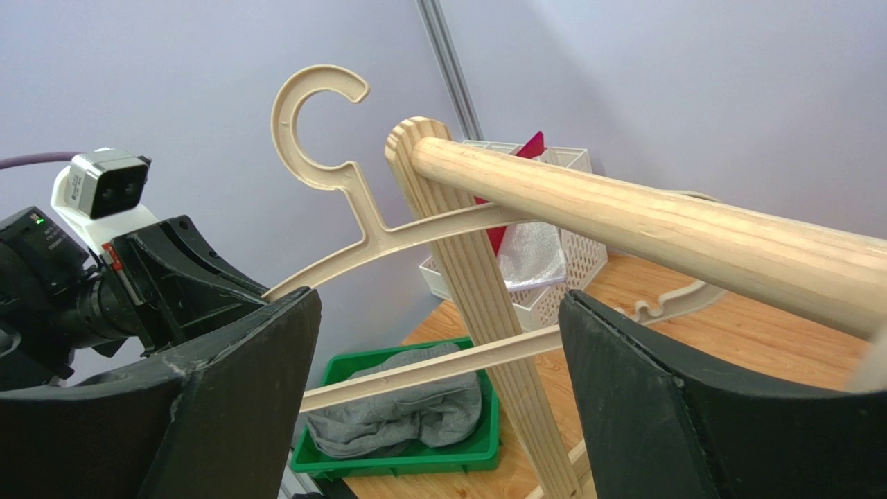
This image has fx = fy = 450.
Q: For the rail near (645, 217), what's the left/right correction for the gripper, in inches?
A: 3.1 inches to the right or so.
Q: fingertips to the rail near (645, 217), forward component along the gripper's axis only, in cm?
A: It's 3.2 centimetres.
